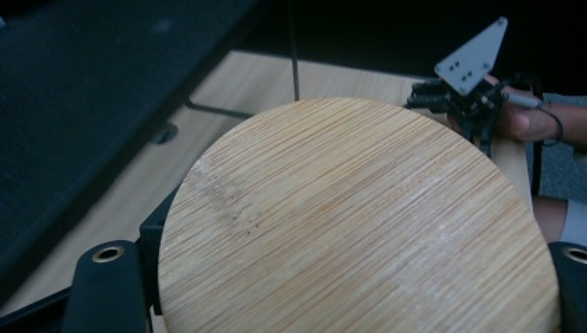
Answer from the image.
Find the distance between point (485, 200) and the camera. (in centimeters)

6.9

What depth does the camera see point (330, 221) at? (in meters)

0.069

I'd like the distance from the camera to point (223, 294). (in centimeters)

6.3

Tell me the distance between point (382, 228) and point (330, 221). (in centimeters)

1.2

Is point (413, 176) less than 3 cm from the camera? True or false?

false

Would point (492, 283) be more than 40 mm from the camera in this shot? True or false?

true

